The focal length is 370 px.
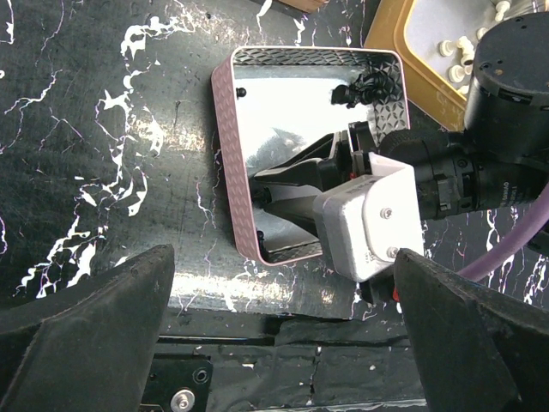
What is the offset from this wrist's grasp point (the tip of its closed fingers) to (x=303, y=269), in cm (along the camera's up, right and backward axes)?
(-4.3, 2.5, -21.5)

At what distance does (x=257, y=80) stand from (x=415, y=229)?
8.55 inches

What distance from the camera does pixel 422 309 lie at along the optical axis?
116 millimetres

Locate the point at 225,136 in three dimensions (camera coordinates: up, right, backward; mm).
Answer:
(56, -40, -304)

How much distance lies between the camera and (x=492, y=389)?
7.6 centimetres

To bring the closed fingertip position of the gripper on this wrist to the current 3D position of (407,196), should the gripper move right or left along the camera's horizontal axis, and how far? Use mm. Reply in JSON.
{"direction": "right", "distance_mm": 59}

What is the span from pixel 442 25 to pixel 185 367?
18.10 inches

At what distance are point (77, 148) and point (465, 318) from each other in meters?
0.280

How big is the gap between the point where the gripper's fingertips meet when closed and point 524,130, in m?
0.135

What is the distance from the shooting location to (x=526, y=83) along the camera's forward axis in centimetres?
16.2

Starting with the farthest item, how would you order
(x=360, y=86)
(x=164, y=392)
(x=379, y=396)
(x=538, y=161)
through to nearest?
(x=379, y=396), (x=360, y=86), (x=164, y=392), (x=538, y=161)

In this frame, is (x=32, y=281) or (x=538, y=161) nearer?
(x=538, y=161)

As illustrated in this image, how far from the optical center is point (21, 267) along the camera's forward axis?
267 millimetres

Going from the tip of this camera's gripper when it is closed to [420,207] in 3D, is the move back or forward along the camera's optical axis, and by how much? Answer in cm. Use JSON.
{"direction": "forward", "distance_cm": 8.7}

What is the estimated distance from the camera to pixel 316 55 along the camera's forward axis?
32.4cm

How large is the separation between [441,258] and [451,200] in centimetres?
24.5

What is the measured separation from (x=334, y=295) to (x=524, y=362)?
323 millimetres

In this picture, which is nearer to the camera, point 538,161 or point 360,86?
point 538,161

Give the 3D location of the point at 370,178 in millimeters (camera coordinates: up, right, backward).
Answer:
(14, 47, -179)

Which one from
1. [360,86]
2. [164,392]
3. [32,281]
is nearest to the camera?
[32,281]

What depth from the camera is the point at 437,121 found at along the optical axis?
430mm

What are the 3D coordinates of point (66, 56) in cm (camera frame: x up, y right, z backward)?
(10.9, -15.1, -27.4)

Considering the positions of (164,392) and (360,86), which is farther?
(360,86)

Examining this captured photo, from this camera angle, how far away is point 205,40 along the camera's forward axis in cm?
31.6

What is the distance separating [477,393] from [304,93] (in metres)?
0.310

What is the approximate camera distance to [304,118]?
35.4 centimetres

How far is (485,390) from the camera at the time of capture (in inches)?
3.11
